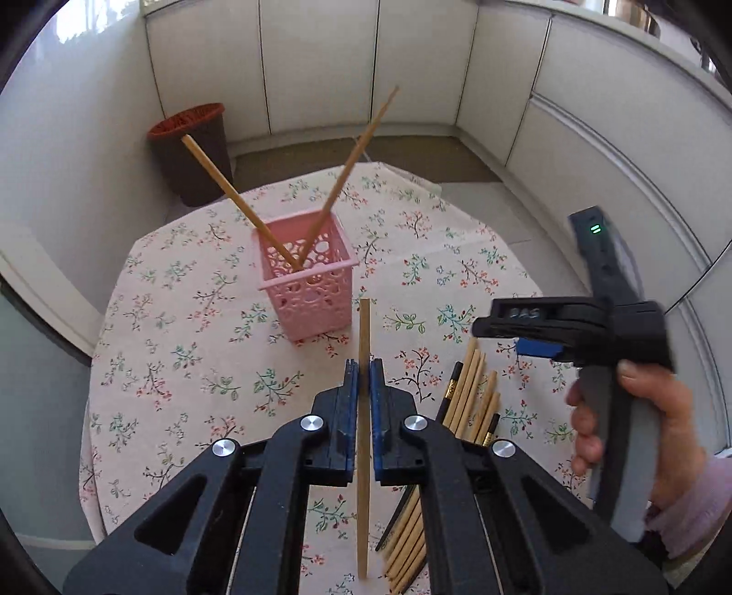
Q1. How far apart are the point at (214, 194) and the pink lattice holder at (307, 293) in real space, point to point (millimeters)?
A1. Approximately 813 millimeters.

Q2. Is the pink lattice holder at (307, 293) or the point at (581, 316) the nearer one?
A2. The point at (581, 316).

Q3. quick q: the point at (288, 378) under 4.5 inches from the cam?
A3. No.

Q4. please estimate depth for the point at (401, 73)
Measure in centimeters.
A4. Approximately 81.4 centimeters.

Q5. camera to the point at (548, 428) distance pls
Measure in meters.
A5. Approximately 0.229 meters.

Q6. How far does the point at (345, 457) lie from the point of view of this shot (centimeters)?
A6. Approximately 6.6 centimeters.

